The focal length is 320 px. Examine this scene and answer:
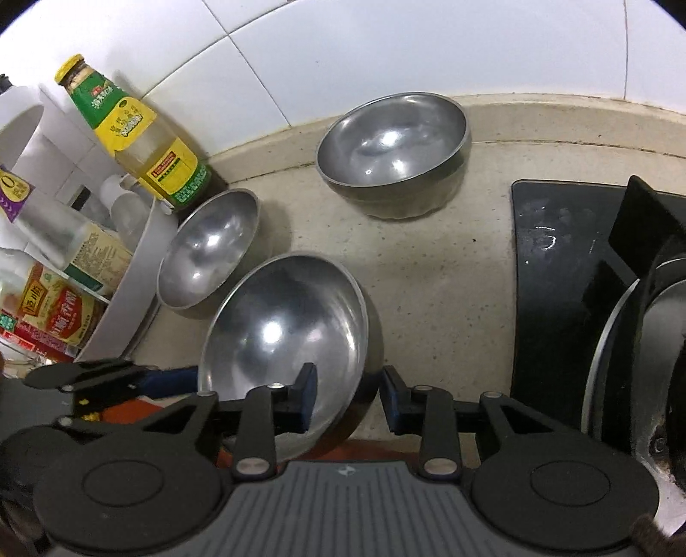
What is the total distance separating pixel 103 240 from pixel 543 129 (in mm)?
414

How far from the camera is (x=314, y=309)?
6.62 inches

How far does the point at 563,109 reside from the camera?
174 millimetres

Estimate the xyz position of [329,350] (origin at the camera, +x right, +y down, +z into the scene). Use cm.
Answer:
(-0.9, 2.5, 15.7)

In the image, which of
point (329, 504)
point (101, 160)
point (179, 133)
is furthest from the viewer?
point (101, 160)

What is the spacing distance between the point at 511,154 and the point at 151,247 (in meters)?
0.36

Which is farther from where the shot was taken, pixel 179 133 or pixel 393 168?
pixel 179 133

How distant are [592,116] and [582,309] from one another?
0.16m

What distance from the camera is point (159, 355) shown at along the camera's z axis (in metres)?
0.28

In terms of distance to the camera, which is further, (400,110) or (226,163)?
(226,163)

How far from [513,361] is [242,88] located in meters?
0.32

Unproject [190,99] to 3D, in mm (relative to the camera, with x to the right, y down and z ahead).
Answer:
(-169, -215, 263)

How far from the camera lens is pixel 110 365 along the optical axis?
16.7 cm

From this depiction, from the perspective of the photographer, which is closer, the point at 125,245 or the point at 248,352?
the point at 248,352

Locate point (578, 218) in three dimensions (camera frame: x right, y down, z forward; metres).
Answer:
(0.153, -0.054, 0.167)

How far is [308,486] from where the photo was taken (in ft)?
0.17

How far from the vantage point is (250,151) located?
0.31 m

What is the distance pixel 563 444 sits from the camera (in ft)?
0.18

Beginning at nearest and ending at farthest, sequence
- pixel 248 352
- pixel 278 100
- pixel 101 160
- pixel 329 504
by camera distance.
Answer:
pixel 329 504
pixel 248 352
pixel 278 100
pixel 101 160

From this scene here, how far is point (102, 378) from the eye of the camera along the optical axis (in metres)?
0.15

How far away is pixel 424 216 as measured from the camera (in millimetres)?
225

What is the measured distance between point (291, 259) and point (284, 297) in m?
0.02

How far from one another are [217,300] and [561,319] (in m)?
0.21
